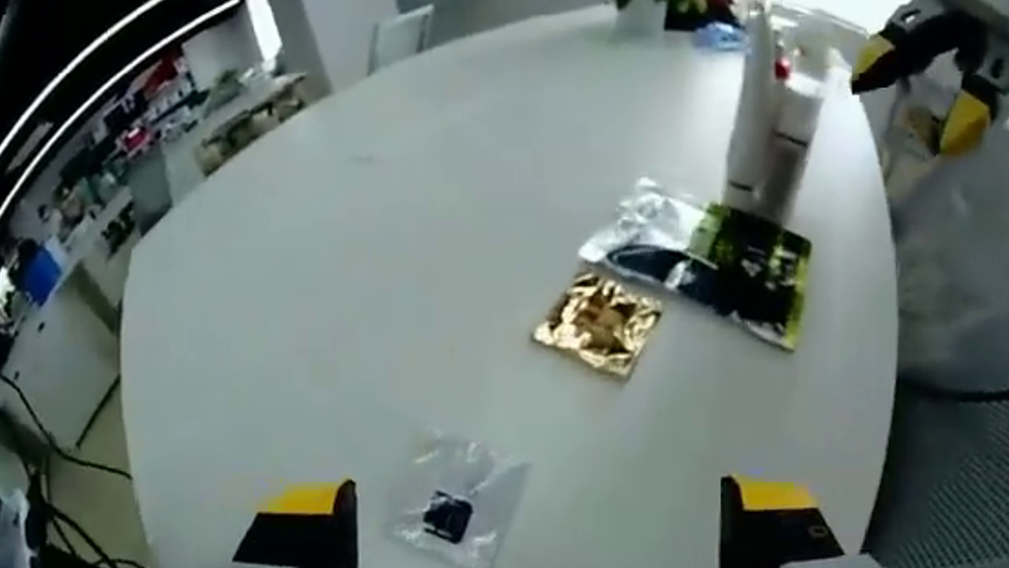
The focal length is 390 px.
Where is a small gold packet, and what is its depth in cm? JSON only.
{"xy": [603, 324], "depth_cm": 23.4}
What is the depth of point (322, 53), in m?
1.817
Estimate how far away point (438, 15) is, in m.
2.307
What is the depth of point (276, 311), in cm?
28.6
